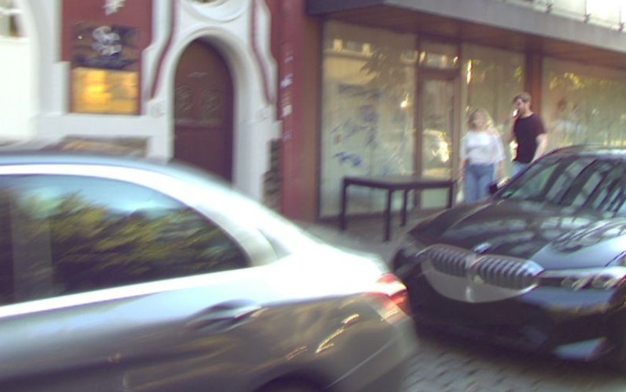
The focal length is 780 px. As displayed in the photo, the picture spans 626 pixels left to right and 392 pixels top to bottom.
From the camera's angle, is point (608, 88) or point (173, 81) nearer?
point (173, 81)

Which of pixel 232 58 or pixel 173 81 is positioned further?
pixel 232 58

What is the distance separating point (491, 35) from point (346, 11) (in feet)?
11.7

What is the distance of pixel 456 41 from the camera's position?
41.7 ft

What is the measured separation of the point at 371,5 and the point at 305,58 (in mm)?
1084

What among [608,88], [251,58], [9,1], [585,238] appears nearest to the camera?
[585,238]

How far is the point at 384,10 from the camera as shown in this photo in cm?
995

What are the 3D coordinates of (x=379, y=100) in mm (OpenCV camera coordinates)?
(940, -1334, 11413)

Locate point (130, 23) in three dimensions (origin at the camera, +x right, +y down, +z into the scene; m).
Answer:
(-1.94, -1.75, 7.99)

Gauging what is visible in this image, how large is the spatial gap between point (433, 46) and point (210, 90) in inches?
176

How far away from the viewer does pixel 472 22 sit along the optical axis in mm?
11167

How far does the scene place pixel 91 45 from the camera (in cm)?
765

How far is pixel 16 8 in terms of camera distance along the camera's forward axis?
7.02 metres

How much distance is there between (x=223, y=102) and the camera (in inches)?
370

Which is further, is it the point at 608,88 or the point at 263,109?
the point at 608,88

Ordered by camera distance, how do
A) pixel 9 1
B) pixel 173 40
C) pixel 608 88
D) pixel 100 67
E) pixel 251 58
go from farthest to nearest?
pixel 608 88 → pixel 251 58 → pixel 173 40 → pixel 100 67 → pixel 9 1

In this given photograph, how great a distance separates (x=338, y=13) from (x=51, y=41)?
4.30 meters

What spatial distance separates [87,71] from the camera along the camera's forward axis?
758 centimetres

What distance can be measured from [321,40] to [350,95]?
928mm

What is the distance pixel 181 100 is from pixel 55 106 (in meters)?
1.82

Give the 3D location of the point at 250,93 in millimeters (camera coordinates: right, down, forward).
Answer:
(-774, -1204, 9420)

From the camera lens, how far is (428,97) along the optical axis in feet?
40.3

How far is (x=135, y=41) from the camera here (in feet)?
26.3
